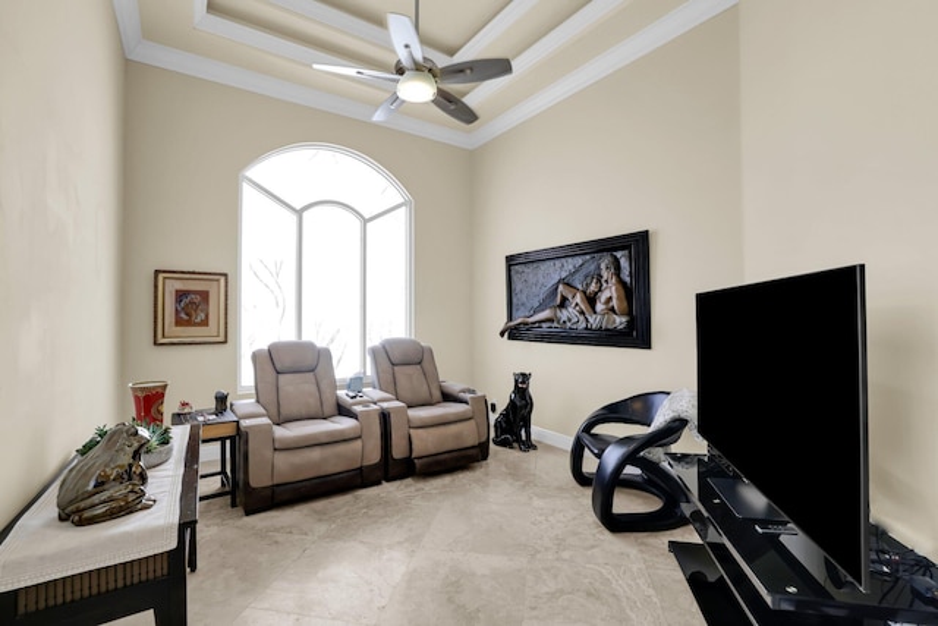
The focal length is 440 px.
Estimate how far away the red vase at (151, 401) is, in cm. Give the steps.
Opposite edges: (148, 381), (148, 426)
True size across the view ≈ 28.2 cm
Size in pixels = 426 - 381 = 45 px
Depth = focal length * true size / size in pixels = 440 * 28.2 / 45 = 275.7 cm
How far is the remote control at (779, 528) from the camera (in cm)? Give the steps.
Opposite edges: (756, 530), (797, 529)
True size across the view ≈ 14.8 cm
Size in pixels = sqrt((797 - 756)^2 + (530 - 529)^2) = 41 px
Depth = focal length * true size / size in pixels = 440 * 14.8 / 41 = 158.8 cm
